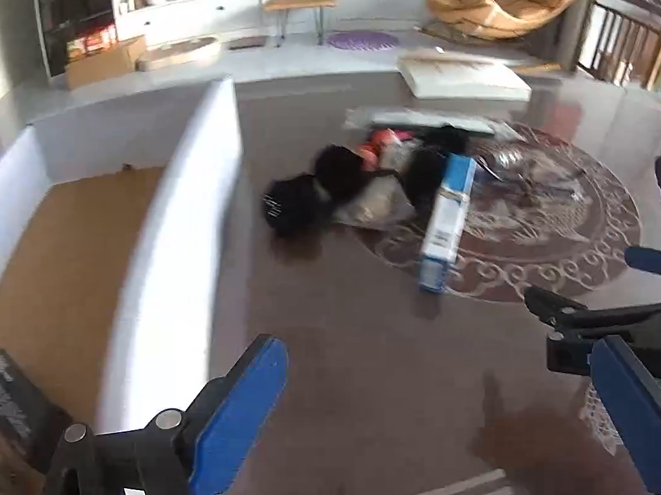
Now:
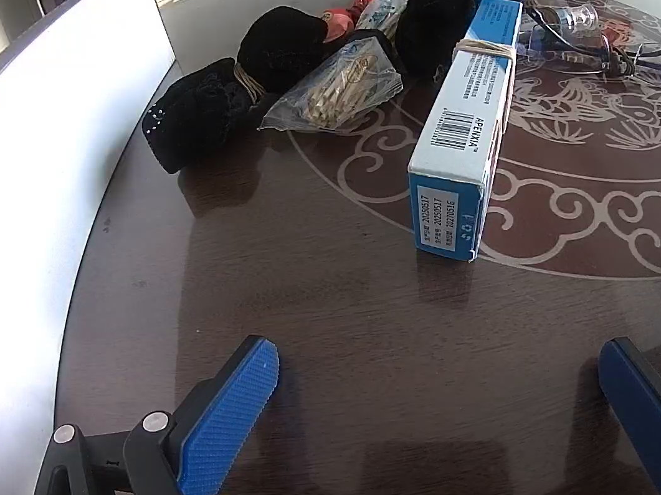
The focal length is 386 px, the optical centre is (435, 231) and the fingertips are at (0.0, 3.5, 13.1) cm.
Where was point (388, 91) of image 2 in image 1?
[406, 214]
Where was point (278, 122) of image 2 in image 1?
[343, 220]
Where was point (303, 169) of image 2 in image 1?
[354, 244]
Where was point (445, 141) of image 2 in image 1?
[435, 242]
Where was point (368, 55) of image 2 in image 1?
[394, 191]
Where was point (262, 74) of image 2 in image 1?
[331, 189]
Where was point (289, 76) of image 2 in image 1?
[343, 189]
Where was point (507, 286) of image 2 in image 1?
[455, 304]
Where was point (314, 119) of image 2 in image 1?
[365, 222]
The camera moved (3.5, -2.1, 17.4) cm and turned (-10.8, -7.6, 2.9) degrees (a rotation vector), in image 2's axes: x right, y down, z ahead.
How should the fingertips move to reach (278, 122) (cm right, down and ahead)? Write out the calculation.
Same point in image 1: (343, 220)
Lens distortion: too large to triangulate
Depth: about 16.1 cm
Right of the camera: about -7.2 cm
Down from the camera: about -5.0 cm
From the fingertips = (right, down, depth) - fingertips = (-7.2, -5.0, 16.1) - (0.0, 3.5, 13.1) = (-7.2, -8.5, 3.0) cm
Would the fingertips close on that exact spot? no
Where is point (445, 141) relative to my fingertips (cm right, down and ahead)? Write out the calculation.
Same point in image 1: (435, 242)
Lens distortion: small
With the camera's turn undone = (435, 242) rotated by (10.8, 7.6, -2.9) degrees = (486, 167)
Disparity in x = 486 - 445 = 41 px
Pixels from centre = 486 - 435 = 51 px
Depth = (focal length * move right - pixels from centre * move ahead) / disparity = (386 * 3.5 - 51 * 17.4) / 41 = (1351 - 887.4) / 41 = 463.6 / 41 = 11.3 cm
Right of the camera = (x - centre x) * depth / focal length = (445 - 435) * 11.3 / 386 = 0.3 cm
Down from the camera = (y - centre y) * depth / focal length = (141 - 231) * 11.3 / 386 = -2.6 cm
From the fingertips = (right, down, depth) - fingertips = (0.3, -2.6, 11.3) - (0.0, 3.5, 13.1) = (0.3, -6.1, -1.8) cm
Would the fingertips close on that exact spot? no
